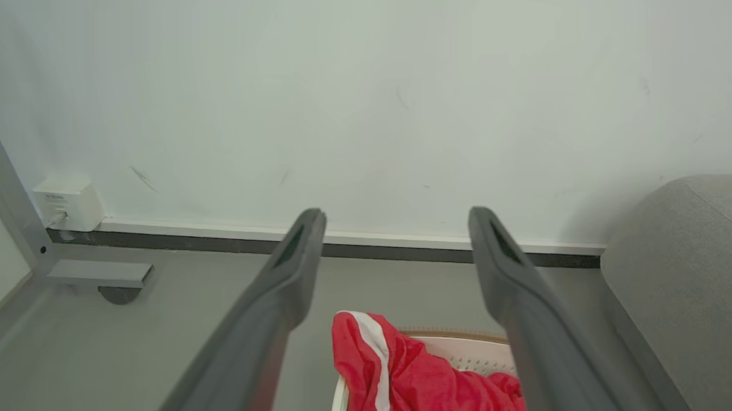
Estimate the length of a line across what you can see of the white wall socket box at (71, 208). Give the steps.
Physical size: about 10.9 cm
Edges: (60, 175), (78, 230)
Apparent size = sqrt((78 - 60)^2 + (230 - 175)^2) = 58 px
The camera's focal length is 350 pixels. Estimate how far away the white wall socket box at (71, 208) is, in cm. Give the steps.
Distance = focal length * physical size / apparent size = 350 * 10.9 / 58 = 65.8 cm
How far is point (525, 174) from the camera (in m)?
0.695
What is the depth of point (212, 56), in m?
0.554
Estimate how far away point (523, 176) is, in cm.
69.7
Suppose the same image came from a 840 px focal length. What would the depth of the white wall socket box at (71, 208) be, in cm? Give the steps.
Distance = focal length * physical size / apparent size = 840 * 10.9 / 58 = 157.9 cm
